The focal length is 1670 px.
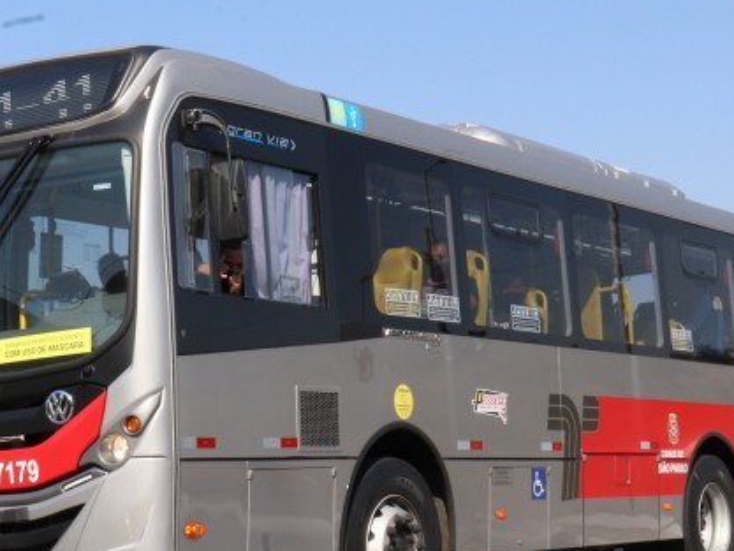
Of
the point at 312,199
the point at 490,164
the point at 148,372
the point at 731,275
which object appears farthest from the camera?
the point at 731,275

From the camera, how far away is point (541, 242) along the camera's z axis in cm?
1308

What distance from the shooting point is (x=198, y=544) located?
9026 millimetres

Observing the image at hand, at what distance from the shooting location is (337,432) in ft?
33.6

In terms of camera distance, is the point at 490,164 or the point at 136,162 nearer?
the point at 136,162

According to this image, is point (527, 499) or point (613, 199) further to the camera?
point (613, 199)

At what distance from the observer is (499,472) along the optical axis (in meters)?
11.9

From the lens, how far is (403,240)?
37.2 feet

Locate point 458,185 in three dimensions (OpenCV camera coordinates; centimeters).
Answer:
(66, -65, 1217)

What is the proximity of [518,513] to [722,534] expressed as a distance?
3.90 metres

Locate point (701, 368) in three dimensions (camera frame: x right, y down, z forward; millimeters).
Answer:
(3029, 847, 15234)

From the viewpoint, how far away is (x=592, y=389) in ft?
43.8

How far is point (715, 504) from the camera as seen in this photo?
15.3m

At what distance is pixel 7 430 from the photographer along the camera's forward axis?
29.8 feet

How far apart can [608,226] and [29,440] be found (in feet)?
21.7

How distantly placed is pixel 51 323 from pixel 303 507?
1.91 meters

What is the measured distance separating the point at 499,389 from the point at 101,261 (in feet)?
12.7

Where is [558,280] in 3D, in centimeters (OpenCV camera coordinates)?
(151, 4, 1318)

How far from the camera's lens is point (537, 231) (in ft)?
42.9

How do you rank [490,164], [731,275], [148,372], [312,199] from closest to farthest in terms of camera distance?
[148,372] → [312,199] → [490,164] → [731,275]

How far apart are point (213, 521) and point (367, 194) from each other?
9.27 feet

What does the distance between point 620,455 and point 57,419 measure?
602 cm

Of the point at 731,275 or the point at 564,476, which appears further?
the point at 731,275
